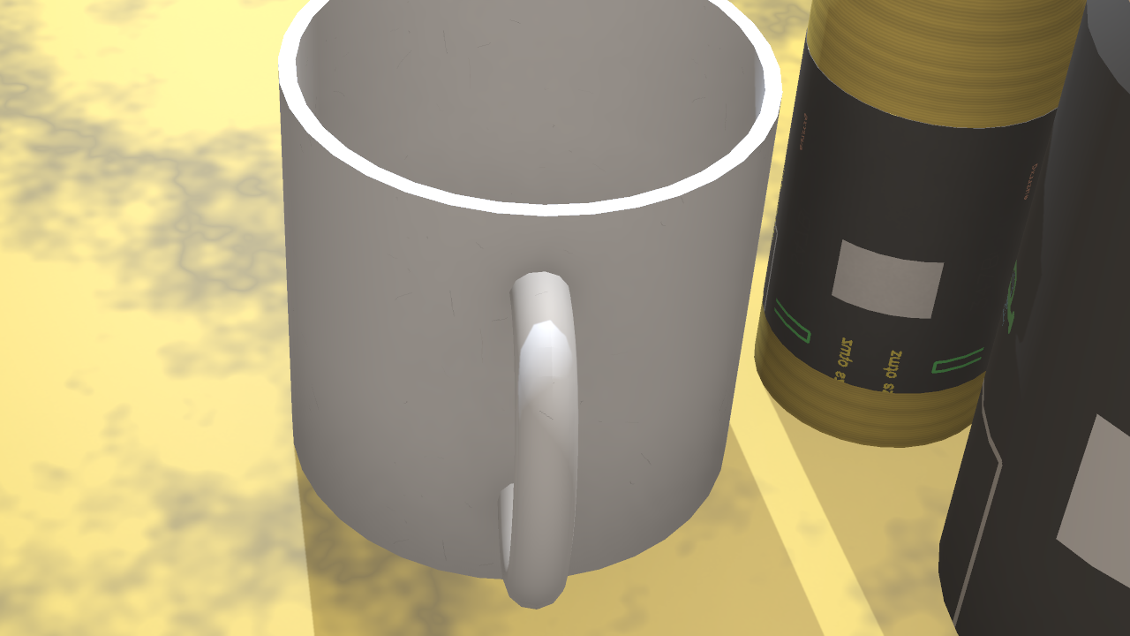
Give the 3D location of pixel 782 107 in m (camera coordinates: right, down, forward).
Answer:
(0.055, -0.053, 0.486)

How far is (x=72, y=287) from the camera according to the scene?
0.41 metres

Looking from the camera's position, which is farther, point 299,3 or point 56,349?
point 299,3

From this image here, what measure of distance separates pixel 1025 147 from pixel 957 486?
6.3 cm

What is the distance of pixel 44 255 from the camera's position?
0.42 meters

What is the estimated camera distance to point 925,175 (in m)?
0.35

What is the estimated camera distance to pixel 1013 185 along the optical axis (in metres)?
0.35

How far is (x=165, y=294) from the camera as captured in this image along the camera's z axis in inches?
16.35

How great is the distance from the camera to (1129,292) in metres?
0.28

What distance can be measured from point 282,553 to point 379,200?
3.27 inches

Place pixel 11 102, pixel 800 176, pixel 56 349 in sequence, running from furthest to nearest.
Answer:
pixel 11 102, pixel 56 349, pixel 800 176

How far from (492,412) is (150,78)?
188 millimetres

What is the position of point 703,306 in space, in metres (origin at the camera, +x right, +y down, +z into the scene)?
(0.024, -0.002, 0.333)

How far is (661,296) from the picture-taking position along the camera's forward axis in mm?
323

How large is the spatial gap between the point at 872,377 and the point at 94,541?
0.502ft

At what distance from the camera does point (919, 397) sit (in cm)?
38.4

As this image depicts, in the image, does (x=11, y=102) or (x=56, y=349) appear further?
(x=11, y=102)

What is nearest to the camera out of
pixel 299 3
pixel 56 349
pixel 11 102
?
pixel 56 349

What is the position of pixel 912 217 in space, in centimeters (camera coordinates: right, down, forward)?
(6.4, -1.8, 35.5)

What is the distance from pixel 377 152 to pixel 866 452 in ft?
0.38

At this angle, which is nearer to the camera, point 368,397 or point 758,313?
point 368,397

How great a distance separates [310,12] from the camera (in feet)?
1.14

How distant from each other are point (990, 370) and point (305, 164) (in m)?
0.12
